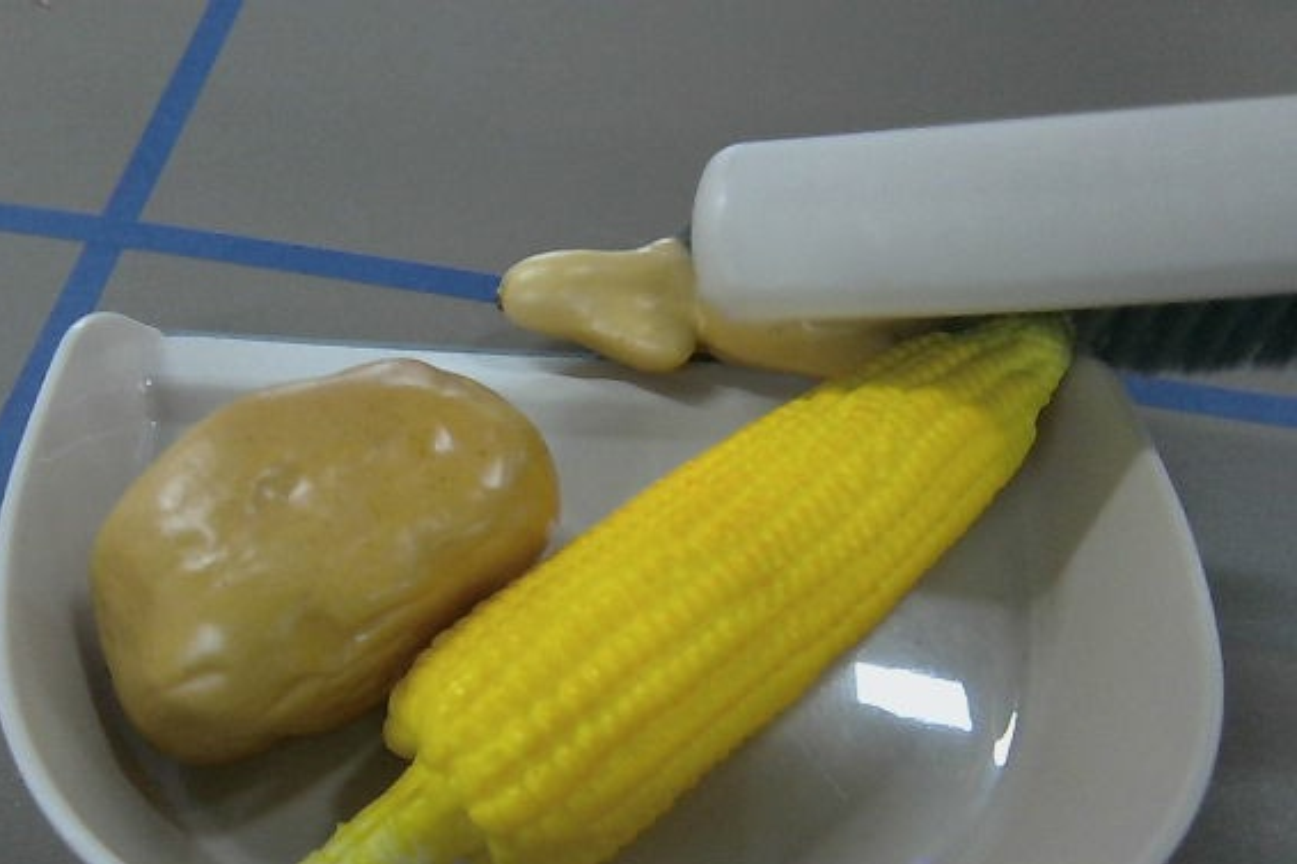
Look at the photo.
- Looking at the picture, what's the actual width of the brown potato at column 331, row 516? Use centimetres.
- I'd estimate 5.9 centimetres.
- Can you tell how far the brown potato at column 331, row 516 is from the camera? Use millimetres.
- It's 187 millimetres away.
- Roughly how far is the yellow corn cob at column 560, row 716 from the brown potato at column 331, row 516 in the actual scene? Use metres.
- Best guess: 0.054 metres.
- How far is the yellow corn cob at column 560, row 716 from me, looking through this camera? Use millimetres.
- Depth: 174 millimetres.
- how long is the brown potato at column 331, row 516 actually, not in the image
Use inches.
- Best guess, 3.4 inches.
